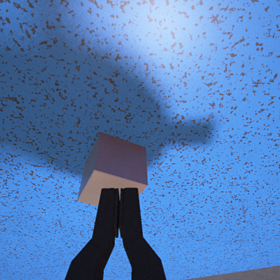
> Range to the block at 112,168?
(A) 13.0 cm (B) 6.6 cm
A
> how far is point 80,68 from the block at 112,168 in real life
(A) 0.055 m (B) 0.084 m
A
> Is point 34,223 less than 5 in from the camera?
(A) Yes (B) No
B
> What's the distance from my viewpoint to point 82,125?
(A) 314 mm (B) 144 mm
B
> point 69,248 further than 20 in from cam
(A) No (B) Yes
A
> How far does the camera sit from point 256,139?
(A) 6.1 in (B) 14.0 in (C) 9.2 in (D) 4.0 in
A
